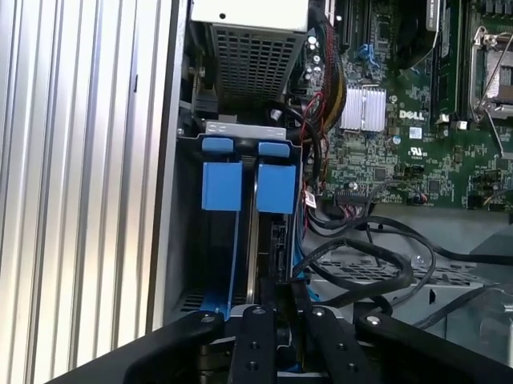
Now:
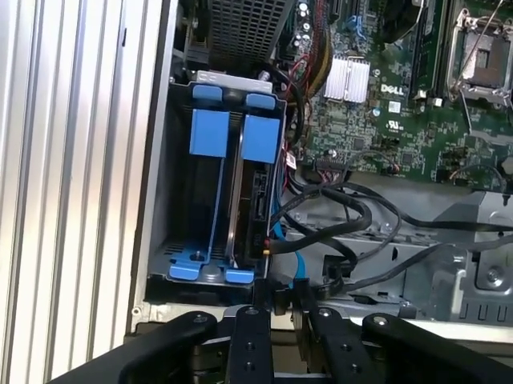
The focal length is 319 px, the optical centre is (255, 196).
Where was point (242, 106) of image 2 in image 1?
[255, 153]
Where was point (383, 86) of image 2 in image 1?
[402, 112]
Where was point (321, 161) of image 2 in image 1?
[341, 195]
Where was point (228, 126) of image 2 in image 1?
[241, 177]
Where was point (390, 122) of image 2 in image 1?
[412, 149]
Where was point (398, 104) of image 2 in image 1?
[419, 129]
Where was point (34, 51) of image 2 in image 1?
[49, 105]
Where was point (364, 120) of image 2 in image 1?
[384, 149]
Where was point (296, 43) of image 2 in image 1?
[307, 76]
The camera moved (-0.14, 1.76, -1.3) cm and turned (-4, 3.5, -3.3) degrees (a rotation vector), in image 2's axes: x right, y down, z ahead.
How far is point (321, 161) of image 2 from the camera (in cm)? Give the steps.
In image 1: (341, 195)
Lens distortion: small
Corrected for the turn = (341, 195) rotated by (4, -3.5, 3.3) degrees = (321, 177)
Disparity in y = 177 - 161 = 16 px
Pixels from centre = 177 - 196 = -19 px
Depth = (focal length · move down - pixels from centre · move ahead) / disparity = (319 · 1.76 - (-19) · (-1.3)) / 16 = (561.44 - 24.7) / 16 = 536.74 / 16 = 33.5 cm
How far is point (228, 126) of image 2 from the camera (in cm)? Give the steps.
In image 1: (241, 177)
Lens distortion: small
Corrected for the turn = (241, 177) rotated by (4, -3.5, 3.3) degrees = (223, 153)
Disparity in y = 153 - 126 = 27 px
Pixels from centre = 153 - 196 = -43 px
Depth = (focal length · move down - pixels from centre · move ahead) / disparity = (319 · 1.76 - (-43) · (-1.3)) / 27 = (561.44 - 55.9) / 27 = 505.54 / 27 = 18.7 cm
